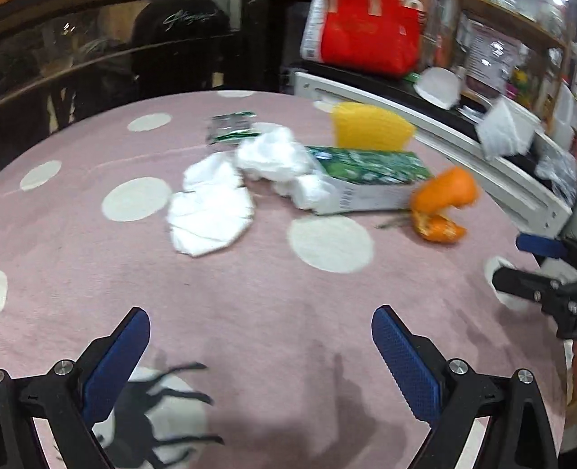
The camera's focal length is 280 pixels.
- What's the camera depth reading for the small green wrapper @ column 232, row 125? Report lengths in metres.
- 0.310 m.
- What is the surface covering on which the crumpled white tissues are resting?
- The crumpled white tissues are resting on a pinkish cloth with pale polka dots.
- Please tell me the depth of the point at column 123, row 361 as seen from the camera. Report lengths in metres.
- 0.078 m.
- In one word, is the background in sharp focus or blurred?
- Blurred
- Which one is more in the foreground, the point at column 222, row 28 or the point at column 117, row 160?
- The point at column 117, row 160.
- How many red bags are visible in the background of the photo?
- One red bag
